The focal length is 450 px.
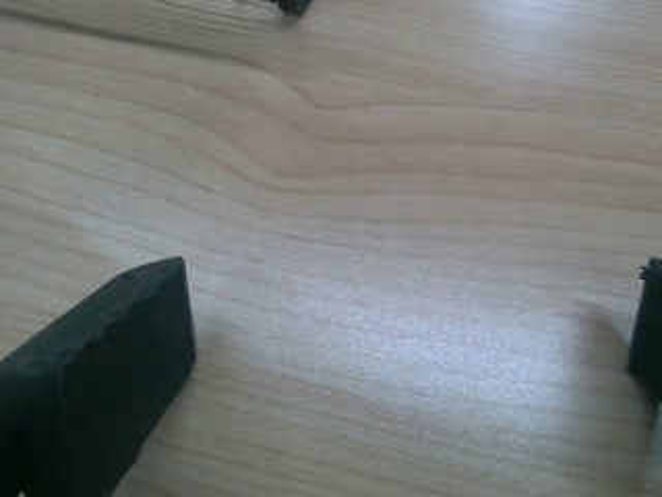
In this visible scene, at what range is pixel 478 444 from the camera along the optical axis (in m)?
0.089

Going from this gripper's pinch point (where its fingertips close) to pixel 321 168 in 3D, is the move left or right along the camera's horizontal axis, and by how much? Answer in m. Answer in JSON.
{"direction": "left", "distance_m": 0.021}

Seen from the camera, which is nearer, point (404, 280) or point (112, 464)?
point (112, 464)

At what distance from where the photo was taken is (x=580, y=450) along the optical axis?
0.087 metres

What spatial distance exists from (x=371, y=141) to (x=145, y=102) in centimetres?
6.8

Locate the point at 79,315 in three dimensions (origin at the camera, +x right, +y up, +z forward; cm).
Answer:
(-3.5, -0.9, 6.6)

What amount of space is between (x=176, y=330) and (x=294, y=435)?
0.110 feet

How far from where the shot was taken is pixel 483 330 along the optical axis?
9.9 centimetres

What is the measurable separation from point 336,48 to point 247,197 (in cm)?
5.9

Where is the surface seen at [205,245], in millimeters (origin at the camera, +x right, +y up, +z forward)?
(-30, 1, 114)

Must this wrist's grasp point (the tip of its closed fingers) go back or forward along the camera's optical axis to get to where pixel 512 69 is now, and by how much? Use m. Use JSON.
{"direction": "forward", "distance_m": 0.022}

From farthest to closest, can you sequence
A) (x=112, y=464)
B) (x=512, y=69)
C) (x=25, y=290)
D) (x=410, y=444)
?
(x=512, y=69) → (x=25, y=290) → (x=410, y=444) → (x=112, y=464)

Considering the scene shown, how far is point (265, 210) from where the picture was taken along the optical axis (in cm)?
11.7

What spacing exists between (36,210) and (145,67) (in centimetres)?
5.4

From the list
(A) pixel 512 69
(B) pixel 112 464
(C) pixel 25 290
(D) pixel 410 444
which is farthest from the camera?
(A) pixel 512 69

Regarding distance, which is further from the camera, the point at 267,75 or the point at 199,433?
the point at 267,75

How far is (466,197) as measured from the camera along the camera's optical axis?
0.115 m

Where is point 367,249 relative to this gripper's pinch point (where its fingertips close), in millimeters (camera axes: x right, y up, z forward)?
(-10, 6, -1)

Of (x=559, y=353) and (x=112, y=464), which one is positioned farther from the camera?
(x=559, y=353)

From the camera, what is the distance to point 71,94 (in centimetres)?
14.0

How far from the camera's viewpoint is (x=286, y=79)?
0.449 feet

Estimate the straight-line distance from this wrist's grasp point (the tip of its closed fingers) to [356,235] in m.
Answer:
0.016

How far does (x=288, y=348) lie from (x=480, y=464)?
4.7 cm

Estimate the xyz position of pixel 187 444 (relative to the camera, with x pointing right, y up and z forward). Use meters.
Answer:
(-0.029, -0.040, 0.094)

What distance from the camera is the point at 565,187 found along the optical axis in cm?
11.4

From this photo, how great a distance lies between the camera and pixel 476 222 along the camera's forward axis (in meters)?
0.111

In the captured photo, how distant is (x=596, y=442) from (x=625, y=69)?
0.110 m
